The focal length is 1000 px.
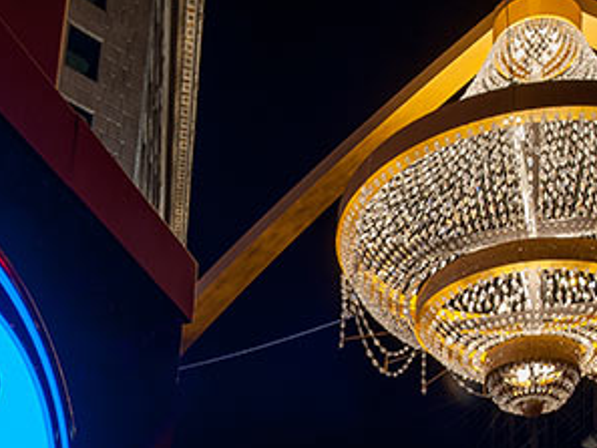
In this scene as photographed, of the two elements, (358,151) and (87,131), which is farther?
(358,151)

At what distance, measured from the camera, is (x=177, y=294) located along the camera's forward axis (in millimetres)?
3769

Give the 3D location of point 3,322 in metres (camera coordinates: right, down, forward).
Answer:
(-0.70, 0.23, 2.31)

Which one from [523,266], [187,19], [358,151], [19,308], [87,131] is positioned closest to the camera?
[19,308]

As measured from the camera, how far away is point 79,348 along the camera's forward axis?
2967 mm

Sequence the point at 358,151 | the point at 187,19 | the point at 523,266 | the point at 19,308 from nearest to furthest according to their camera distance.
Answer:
the point at 19,308 → the point at 523,266 → the point at 358,151 → the point at 187,19

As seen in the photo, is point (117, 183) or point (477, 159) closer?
point (117, 183)

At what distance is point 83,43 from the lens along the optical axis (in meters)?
30.1

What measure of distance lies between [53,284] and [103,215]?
1.24 feet

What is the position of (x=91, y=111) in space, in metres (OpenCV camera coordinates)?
(-5.91, -3.22, 28.46)

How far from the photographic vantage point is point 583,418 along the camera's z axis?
62.0 meters

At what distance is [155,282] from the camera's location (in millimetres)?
3559

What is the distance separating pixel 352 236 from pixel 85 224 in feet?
8.89

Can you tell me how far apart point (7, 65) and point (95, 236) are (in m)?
0.71

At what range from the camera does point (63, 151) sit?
9.52 ft

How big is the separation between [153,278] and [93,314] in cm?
47

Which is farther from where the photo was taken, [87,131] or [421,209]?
[421,209]

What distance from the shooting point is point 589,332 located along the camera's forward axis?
5.44 meters

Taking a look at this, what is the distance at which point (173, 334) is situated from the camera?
380 centimetres

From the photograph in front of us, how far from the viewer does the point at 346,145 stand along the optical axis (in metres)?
6.08

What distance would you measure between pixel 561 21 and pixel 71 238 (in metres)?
3.73

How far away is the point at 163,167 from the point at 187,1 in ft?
19.2

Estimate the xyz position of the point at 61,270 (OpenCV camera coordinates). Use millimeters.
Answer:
(-699, 132, 2897)
